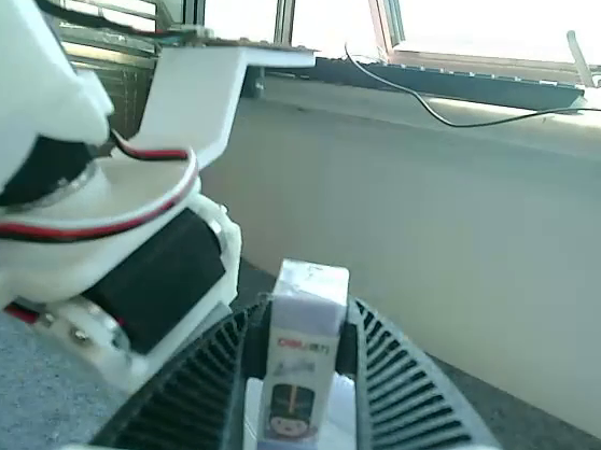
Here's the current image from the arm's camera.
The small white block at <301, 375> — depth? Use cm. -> 11.8 cm
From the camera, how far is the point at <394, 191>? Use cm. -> 51.7 cm
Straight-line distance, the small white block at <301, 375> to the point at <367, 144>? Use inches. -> 17.2 in
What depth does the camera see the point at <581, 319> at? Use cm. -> 40.6 cm
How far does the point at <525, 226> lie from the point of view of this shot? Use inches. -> 16.7 in
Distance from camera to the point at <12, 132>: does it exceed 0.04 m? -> Yep
